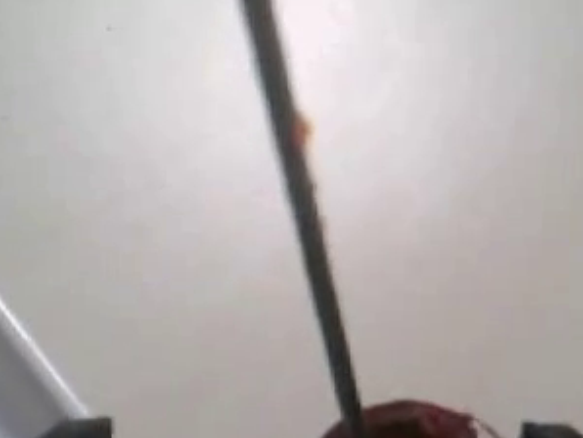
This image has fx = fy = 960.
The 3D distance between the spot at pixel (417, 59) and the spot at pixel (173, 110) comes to 18.3 cm.
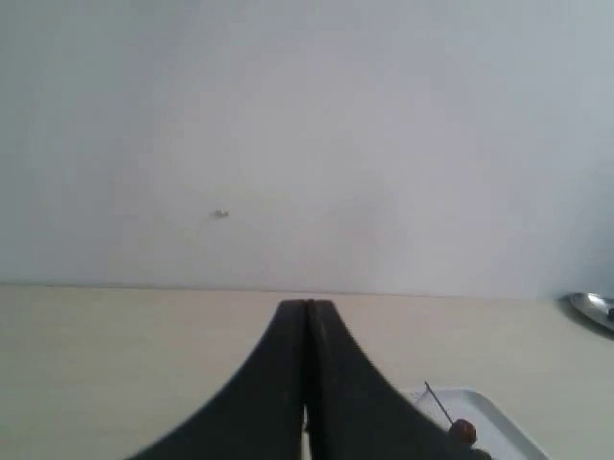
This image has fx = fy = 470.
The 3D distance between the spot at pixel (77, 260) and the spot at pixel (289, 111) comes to 34.9 cm.
